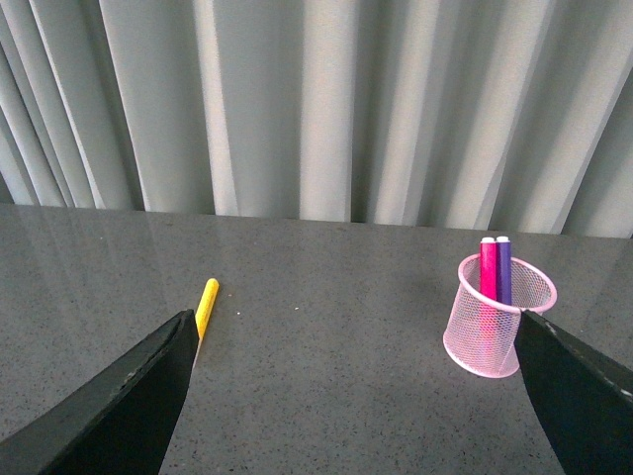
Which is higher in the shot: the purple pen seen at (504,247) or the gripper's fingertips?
The purple pen seen at (504,247).
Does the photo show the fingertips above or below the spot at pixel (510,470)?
Above.
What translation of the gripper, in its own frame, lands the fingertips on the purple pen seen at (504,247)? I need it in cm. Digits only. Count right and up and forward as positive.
(+17.4, -12.5, +25.0)
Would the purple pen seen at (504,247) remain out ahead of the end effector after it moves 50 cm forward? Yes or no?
No.
